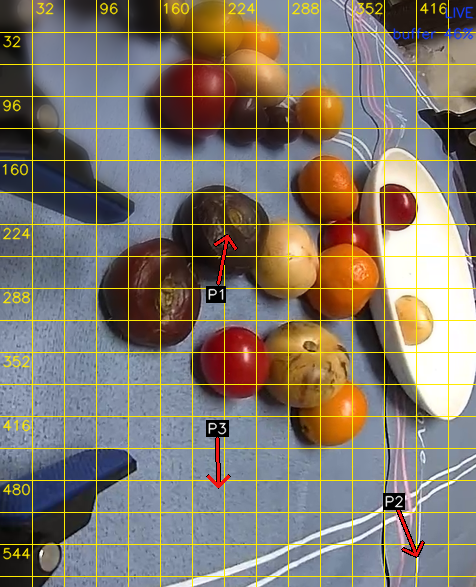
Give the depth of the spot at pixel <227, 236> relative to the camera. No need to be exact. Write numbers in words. eighteen centimetres
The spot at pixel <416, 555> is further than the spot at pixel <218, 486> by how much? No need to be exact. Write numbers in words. eleven centimetres
